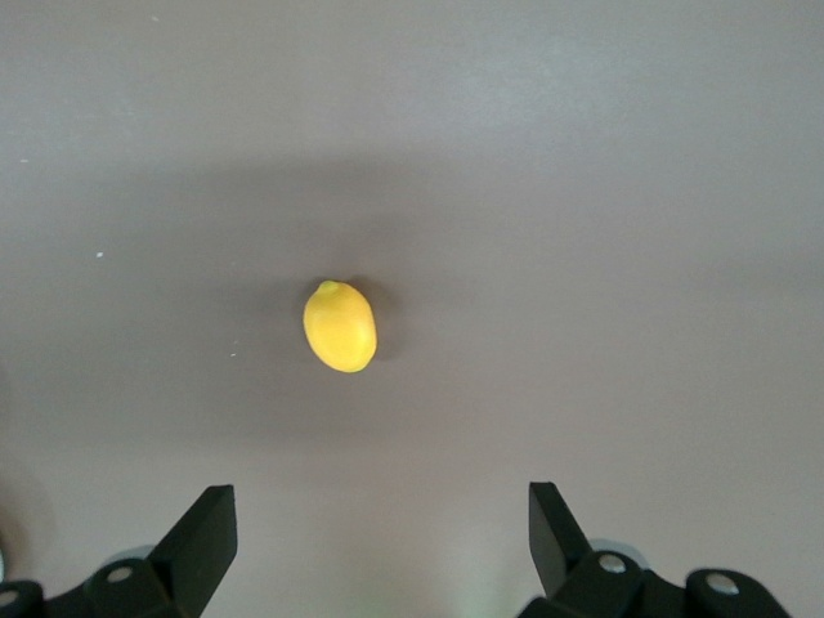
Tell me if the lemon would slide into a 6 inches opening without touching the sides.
yes
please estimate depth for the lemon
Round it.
18 inches
